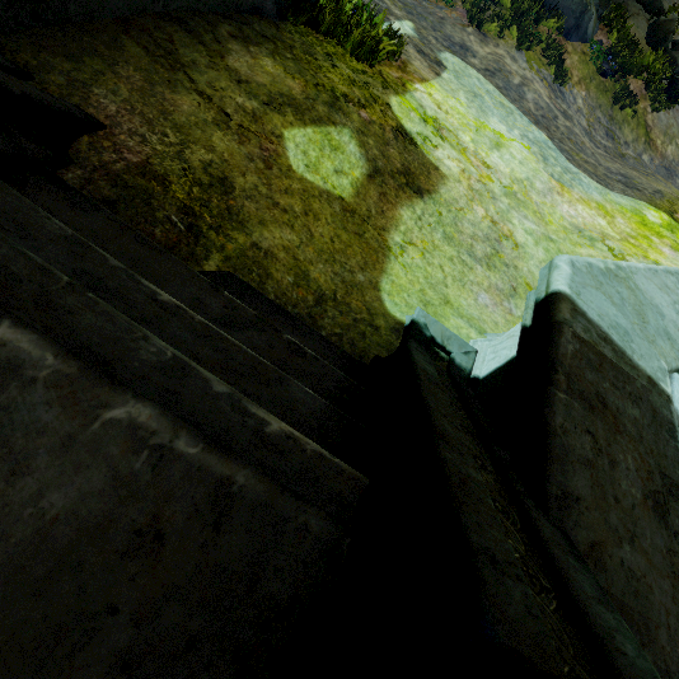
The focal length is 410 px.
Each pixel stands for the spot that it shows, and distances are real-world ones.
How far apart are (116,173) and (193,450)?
67.1 inches

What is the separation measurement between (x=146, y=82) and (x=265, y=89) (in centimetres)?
88

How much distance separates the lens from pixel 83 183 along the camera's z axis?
1.88m

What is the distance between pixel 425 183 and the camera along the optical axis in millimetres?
3831

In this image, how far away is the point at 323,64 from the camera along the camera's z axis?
386 cm

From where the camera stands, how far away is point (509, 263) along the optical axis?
383 centimetres

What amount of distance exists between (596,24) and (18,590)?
53.4ft

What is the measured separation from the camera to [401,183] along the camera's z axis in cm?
359

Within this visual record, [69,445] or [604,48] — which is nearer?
[69,445]

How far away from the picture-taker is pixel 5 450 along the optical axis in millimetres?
704

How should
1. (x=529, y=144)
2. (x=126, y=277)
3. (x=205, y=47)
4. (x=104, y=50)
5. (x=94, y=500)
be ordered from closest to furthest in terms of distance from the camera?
(x=94, y=500)
(x=126, y=277)
(x=104, y=50)
(x=205, y=47)
(x=529, y=144)

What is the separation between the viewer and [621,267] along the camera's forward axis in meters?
2.29

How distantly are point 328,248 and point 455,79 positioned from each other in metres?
5.71

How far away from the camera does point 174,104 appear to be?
2.43m

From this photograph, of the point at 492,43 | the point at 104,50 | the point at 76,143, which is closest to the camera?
the point at 76,143

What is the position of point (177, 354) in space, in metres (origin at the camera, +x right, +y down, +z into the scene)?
(-0.40, 0.04, 1.03)

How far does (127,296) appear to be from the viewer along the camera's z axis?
4.26 ft

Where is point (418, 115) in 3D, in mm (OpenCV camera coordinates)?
(921, -2537, 4694)

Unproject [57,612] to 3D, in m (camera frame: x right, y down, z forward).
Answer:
(-0.42, 0.41, 0.62)

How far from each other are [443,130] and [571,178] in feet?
10.00

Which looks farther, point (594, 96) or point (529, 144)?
point (594, 96)

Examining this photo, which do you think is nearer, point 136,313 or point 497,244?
point 136,313

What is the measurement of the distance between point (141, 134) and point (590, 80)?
13.1 metres
